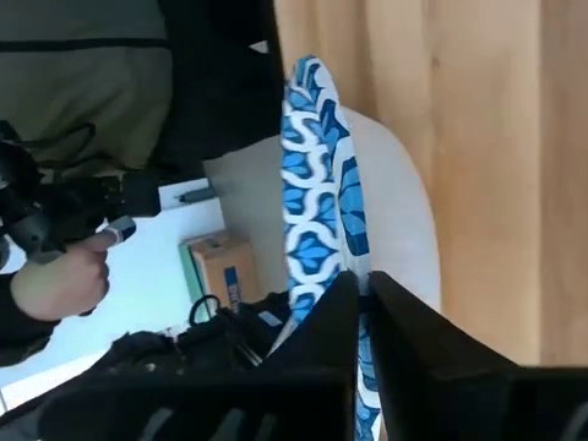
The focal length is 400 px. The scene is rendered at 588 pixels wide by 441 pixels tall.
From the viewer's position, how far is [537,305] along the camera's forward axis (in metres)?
0.156

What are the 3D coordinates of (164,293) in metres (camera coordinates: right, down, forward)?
(-0.967, 0.551, 3.091)

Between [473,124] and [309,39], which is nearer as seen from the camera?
[473,124]

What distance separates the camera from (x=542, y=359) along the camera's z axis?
0.161m

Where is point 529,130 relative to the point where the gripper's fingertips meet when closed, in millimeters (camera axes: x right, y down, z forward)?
(68, -52, 33)

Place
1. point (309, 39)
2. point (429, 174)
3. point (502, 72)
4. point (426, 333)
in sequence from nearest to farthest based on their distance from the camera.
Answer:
point (426, 333) → point (502, 72) → point (429, 174) → point (309, 39)

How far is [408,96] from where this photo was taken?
0.189 m

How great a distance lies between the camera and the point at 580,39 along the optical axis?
0.389ft

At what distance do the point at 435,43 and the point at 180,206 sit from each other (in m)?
3.222

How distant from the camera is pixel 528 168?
14.5 cm

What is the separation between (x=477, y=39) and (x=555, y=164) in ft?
0.189

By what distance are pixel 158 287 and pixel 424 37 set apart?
10.342 feet

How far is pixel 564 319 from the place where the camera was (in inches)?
5.80

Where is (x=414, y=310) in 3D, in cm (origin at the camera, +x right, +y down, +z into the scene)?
(2.4, 1.8, 7.8)

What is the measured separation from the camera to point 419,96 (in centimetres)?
18.3

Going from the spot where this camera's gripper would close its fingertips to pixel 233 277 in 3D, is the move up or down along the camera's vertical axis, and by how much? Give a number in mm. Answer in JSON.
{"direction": "down", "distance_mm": 384}

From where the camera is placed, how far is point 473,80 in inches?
6.14

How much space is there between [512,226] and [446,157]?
43 mm

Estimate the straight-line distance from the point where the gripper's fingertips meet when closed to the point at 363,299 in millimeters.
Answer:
17

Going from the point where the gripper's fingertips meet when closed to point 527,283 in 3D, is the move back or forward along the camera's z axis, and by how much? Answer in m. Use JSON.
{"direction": "forward", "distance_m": 0.050}

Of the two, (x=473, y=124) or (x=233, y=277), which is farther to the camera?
(x=233, y=277)

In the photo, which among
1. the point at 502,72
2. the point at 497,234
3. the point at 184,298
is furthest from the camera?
the point at 184,298

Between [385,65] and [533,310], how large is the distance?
134 millimetres

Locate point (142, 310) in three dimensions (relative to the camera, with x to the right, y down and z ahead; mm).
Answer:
(-1103, 662, 3019)

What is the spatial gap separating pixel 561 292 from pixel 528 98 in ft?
0.247

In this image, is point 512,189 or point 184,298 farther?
point 184,298

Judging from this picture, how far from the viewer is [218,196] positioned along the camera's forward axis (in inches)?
129.90
